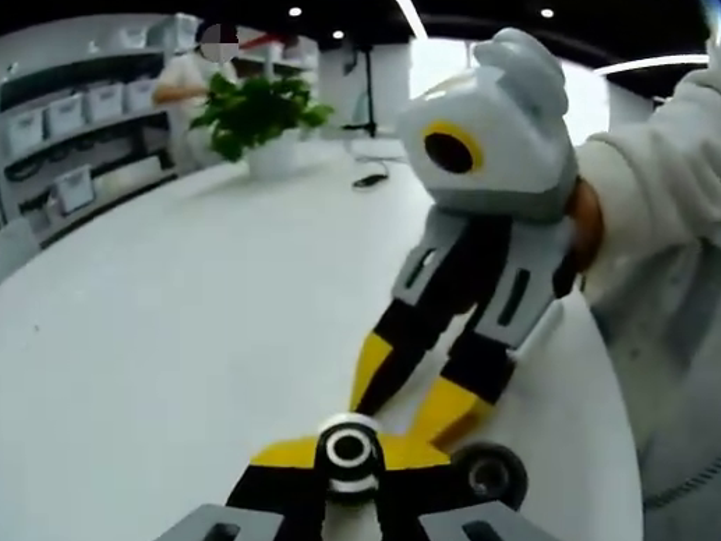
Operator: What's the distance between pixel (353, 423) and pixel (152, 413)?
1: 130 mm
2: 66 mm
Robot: 1
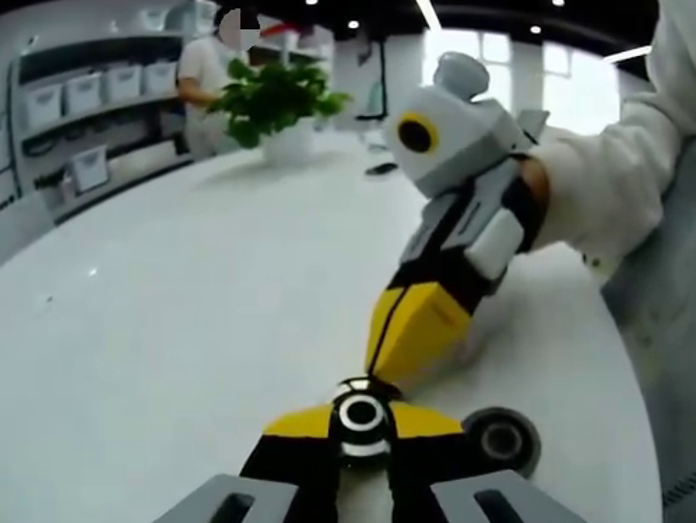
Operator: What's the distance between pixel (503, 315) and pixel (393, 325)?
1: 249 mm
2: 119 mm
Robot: 2
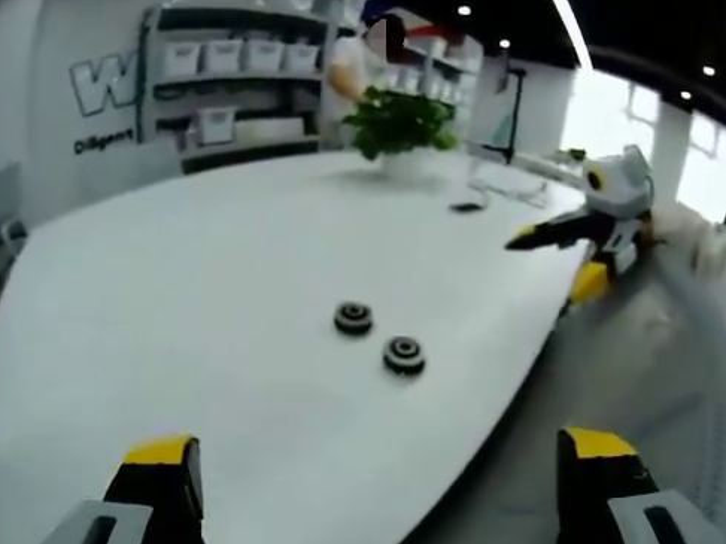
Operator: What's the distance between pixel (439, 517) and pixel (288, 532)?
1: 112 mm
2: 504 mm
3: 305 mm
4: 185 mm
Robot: 1
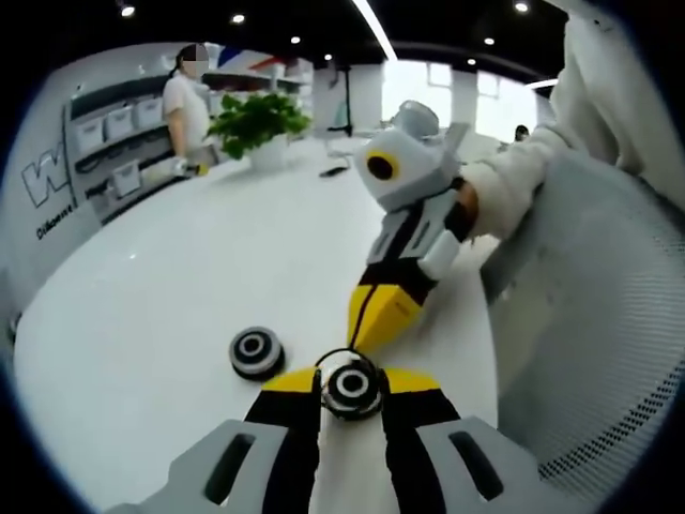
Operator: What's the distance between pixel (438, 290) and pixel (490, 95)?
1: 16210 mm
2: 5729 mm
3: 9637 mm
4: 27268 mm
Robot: 2
